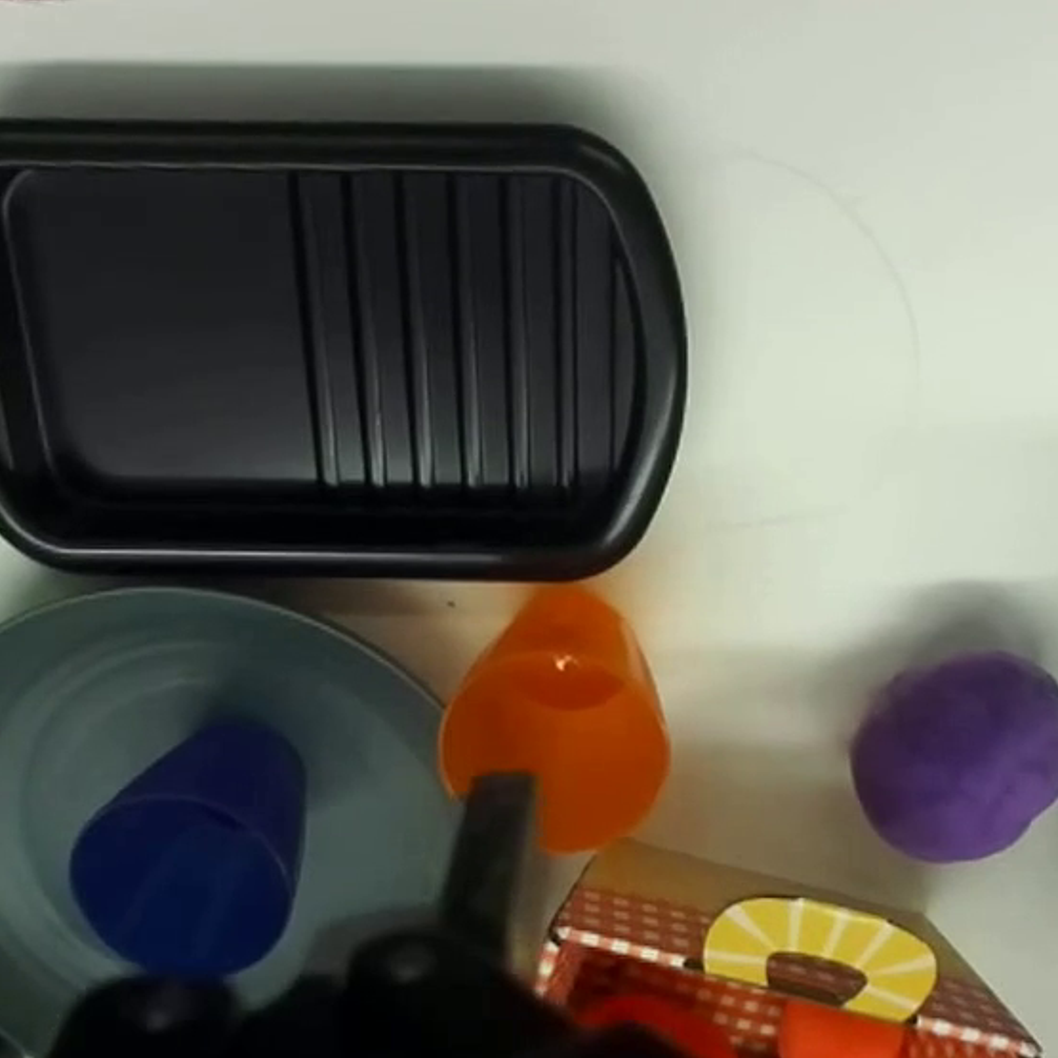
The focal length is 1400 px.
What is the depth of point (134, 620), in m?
0.522
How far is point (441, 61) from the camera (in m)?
0.450
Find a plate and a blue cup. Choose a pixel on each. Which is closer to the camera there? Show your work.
Plate: pixel (8, 753), depth: about 55.7 cm
Blue cup: pixel (195, 851), depth: about 47.6 cm
Comparison: 47.6 < 55.7
Closer: blue cup
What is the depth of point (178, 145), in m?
0.448
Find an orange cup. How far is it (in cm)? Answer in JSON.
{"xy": [563, 727], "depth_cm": 52.6}
